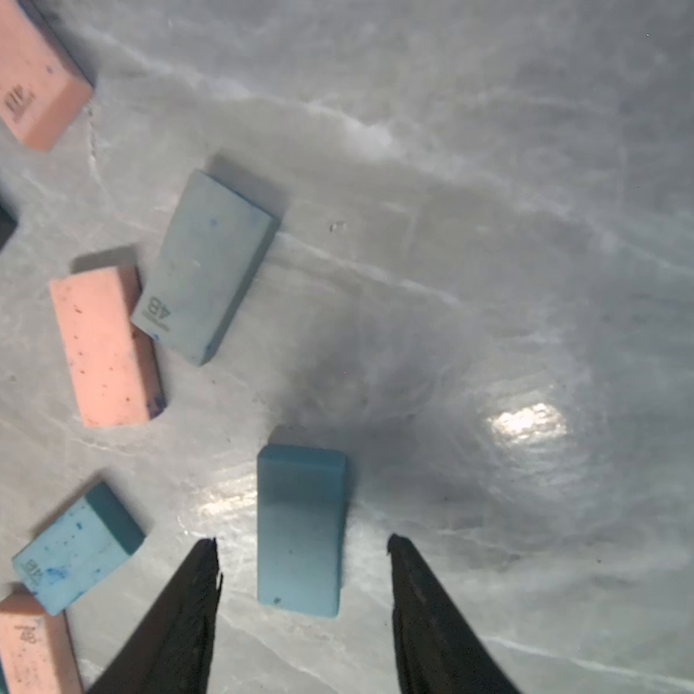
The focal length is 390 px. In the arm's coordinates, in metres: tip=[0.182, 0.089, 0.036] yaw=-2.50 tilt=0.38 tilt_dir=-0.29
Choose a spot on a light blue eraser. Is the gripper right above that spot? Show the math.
Light blue eraser: pixel (301, 532)
Going straight down, the gripper lands at: (319, 520)
Error right in the image ≈ -0.006 m
Error up in the image ≈ -0.004 m
Image right, in the arm's axes = (cos(yaw), sin(yaw)) = (cos(-2.50), sin(-2.50)) = (-0.801, -0.598)
Image up, in the arm's axes = (-sin(yaw), cos(yaw)) = (0.598, -0.801)
Move = error right × image right + error up × image up = -0.006 × (-0.801, -0.598) + (-0.004) × (0.598, -0.801) = (0.002, 0.007) m
Goal = tip + move = (0.182, 0.089) + (0.002, 0.007) = (0.184, 0.096) m
Distance to move = √(0.002² + 0.007²) = 0.007 m
Lined up (within 0.02 m)? 0.007 < 0.02, so yes
